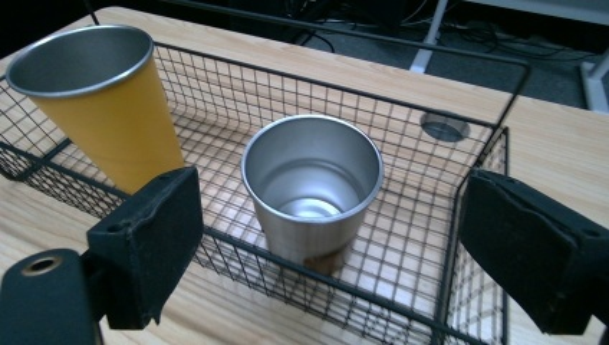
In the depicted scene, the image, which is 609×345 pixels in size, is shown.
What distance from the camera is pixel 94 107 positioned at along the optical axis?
18.3cm

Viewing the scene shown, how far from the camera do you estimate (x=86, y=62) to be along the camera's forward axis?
0.231 m

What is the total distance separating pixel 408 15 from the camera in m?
1.703

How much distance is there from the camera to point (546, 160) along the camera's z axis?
287mm

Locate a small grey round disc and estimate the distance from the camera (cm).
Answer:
[443, 127], 31.8 cm

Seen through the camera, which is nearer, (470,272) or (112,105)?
(112,105)

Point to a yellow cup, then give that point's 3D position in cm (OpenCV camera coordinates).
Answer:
(108,108), at (-11.8, -3.9, 18.8)

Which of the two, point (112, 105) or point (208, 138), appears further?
point (208, 138)

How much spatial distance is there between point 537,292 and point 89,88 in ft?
0.703

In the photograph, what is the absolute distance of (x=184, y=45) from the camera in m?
0.426

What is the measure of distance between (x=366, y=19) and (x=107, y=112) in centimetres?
182.6

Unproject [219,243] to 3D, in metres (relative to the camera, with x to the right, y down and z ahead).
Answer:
(-0.064, 0.054, 0.236)

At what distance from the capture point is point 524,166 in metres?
0.283

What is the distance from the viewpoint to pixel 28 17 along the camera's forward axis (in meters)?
0.830

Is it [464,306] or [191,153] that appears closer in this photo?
[464,306]

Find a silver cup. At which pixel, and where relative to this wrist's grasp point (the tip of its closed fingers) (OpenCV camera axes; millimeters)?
(312, 187), offset (-3, 5, 119)

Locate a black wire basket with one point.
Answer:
(401,302)

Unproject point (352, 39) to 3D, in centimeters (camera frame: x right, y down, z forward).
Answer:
(26.1, -71.2, 167.2)

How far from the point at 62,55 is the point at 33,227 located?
0.453 feet

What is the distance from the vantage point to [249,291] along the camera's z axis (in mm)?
214

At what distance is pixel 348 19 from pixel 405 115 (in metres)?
1.695
